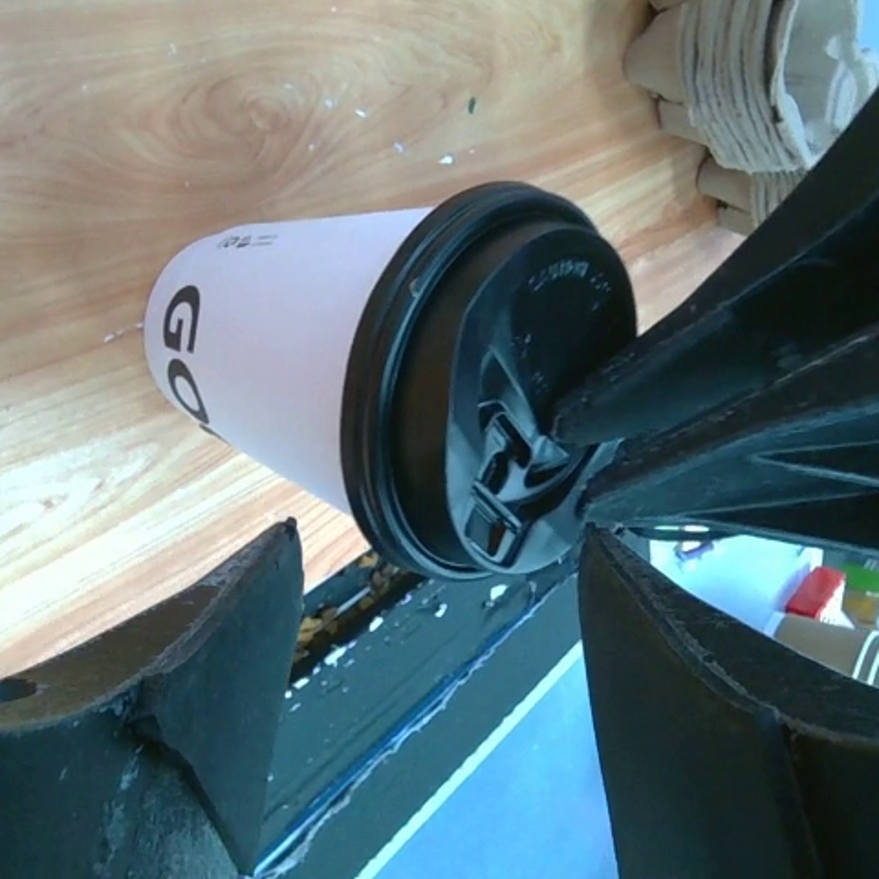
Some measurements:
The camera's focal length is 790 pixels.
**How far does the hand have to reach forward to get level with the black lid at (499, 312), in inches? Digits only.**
1.5

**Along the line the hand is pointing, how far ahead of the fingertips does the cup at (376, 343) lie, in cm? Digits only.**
3.0

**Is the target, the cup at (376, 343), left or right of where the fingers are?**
left

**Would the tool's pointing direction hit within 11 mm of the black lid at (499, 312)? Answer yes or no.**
No.

